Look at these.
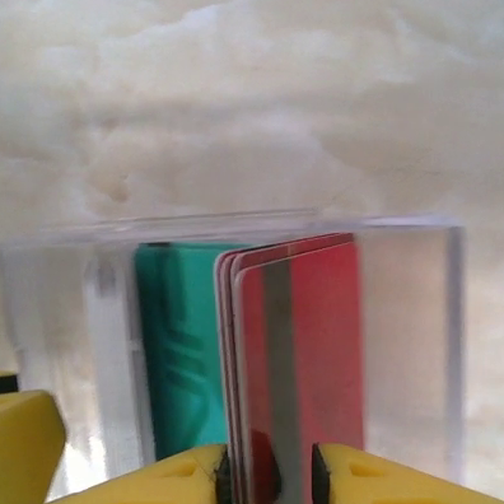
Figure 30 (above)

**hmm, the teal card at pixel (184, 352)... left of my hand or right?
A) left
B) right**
A

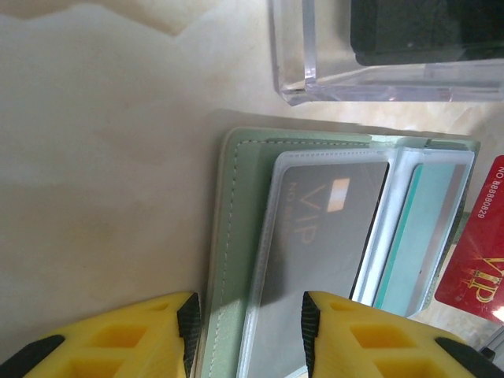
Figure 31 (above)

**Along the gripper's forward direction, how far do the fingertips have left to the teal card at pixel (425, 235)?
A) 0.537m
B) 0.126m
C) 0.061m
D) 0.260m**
C

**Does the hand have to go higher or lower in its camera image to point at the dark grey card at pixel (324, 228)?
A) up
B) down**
A

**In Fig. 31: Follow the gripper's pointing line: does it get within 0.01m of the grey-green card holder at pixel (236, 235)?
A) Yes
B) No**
B

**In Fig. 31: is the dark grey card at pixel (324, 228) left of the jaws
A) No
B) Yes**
A

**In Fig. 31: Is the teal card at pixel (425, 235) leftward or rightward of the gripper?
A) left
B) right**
B

